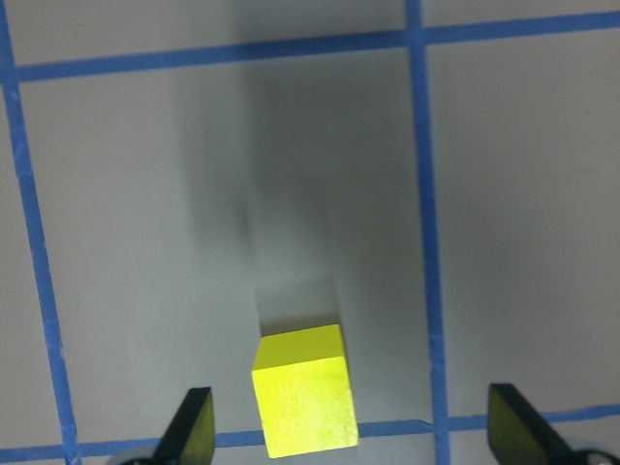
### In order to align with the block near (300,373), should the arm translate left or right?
left

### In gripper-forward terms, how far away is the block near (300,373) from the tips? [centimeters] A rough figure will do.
approximately 7 cm

